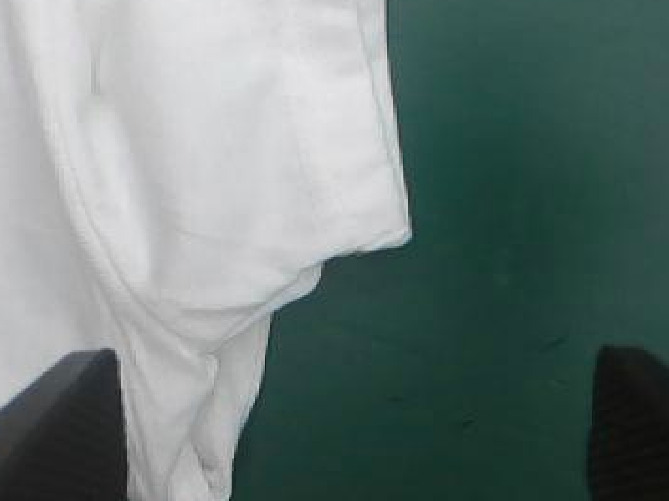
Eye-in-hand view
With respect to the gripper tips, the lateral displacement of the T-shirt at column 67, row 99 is 7cm left.
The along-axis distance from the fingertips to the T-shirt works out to 14cm.
